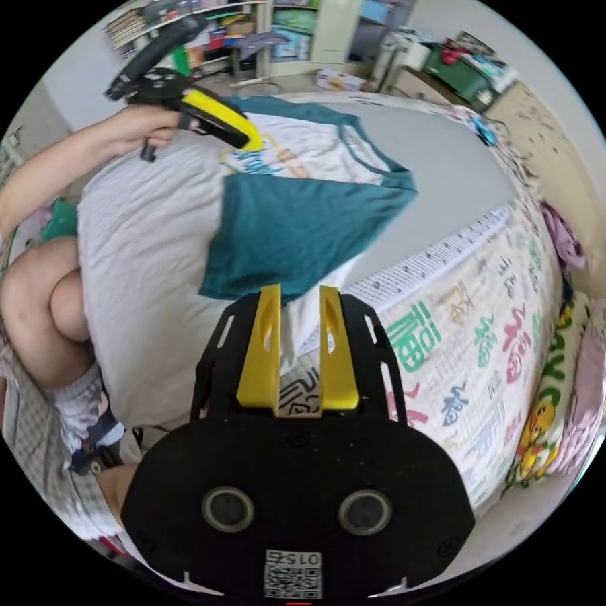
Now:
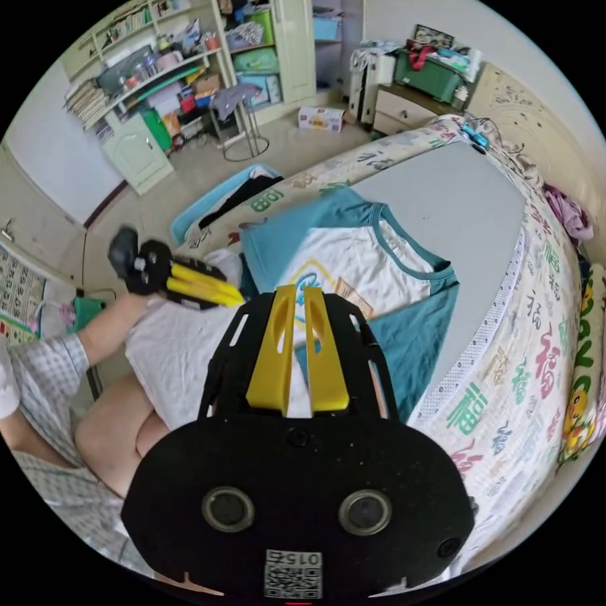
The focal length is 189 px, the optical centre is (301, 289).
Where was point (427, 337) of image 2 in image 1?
[366, 215]
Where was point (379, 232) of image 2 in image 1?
[341, 131]
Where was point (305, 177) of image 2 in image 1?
[292, 95]
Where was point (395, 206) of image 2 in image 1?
[370, 127]
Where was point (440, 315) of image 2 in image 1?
[387, 203]
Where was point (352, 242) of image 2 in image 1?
[311, 130]
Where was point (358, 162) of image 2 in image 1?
[348, 97]
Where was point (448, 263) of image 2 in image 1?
[408, 170]
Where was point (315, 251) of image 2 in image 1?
[273, 130]
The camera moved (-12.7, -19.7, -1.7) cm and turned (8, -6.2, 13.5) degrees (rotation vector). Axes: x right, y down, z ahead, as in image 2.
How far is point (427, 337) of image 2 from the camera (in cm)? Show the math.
In image 1: (366, 215)
Lens distortion: too large to triangulate
Estimated depth ≈ 31.1 cm
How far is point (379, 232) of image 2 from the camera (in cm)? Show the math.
In image 1: (341, 131)
Lens distortion: too large to triangulate
Estimated depth ≈ 39.2 cm
